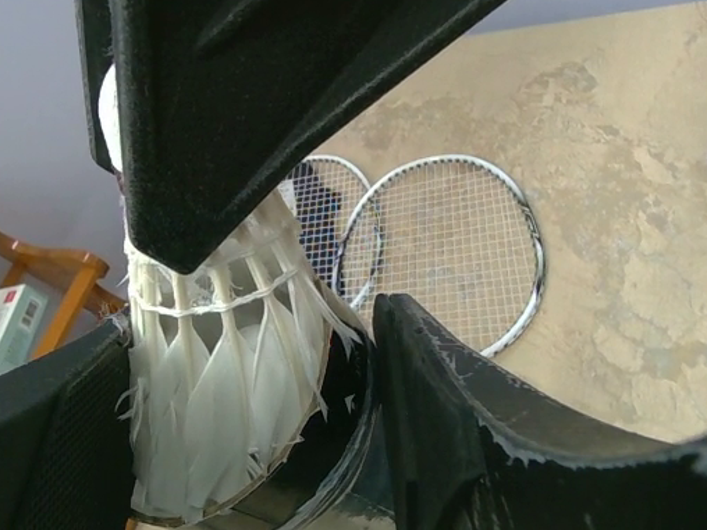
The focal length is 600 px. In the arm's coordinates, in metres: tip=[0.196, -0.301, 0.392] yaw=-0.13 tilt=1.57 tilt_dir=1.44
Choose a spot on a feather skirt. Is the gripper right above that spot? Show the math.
Feather skirt: pixel (230, 383)
Going straight down, the gripper lands at: (282, 308)
Offset right in the picture ≈ 0.006 m, after correcting for the viewing angle (in raw pixels, the point is left of the landing spot)
Offset up in the picture ≈ -0.032 m
Picture right, in the arm's axes = (cos(yaw), sin(yaw)) = (cos(-0.13), sin(-0.13)) = (0.992, -0.130)
Picture up, in the arm's axes = (-sin(yaw), cos(yaw)) = (0.130, 0.992)
Move = offset right * picture right + offset up * picture up = 0.006 * (0.992, -0.130) + (-0.032) * (0.130, 0.992) = (0.002, -0.033) m
New position = tip + move = (0.196, -0.301) + (0.002, -0.033) = (0.198, -0.334) m
Length of the move = sqrt(0.002^2 + (-0.033)^2) = 0.033 m
Lined up (within 0.02 m)? 0.033 >= 0.02, so no
